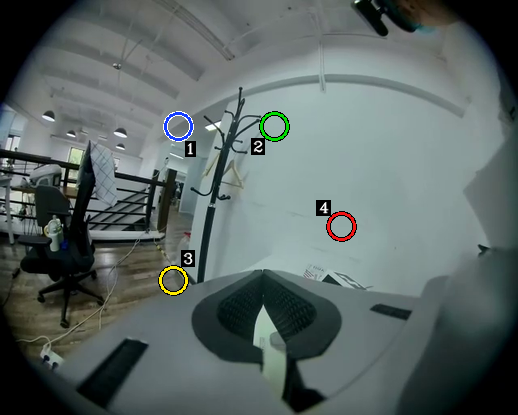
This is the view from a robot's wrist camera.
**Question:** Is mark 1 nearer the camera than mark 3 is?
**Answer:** No.

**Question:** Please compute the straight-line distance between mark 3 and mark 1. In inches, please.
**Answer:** About 109.9 in.

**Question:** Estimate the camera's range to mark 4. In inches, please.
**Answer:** About 22.5 in.

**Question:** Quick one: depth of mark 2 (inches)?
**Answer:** About 33.1 in.

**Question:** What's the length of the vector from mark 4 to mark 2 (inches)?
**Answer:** About 33.1 in.

